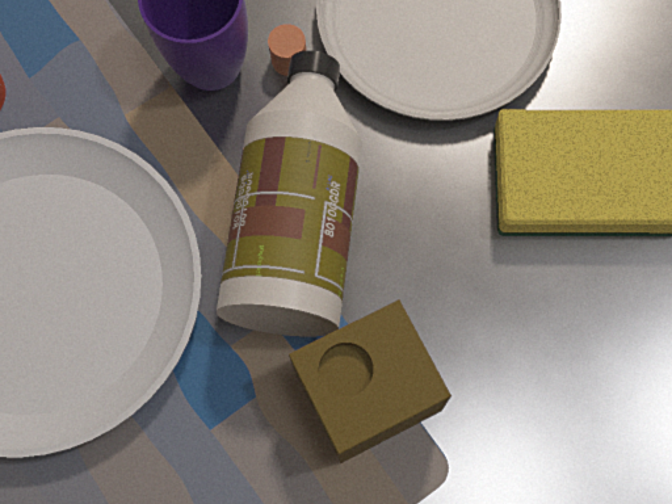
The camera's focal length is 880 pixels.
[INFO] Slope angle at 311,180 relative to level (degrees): 19°
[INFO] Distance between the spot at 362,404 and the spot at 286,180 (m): 0.126 meters
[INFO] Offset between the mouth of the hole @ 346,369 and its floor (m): 0.007 meters
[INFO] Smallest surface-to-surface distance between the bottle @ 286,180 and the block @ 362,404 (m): 0.005 meters
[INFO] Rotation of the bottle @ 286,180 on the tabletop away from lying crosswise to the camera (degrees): 83°
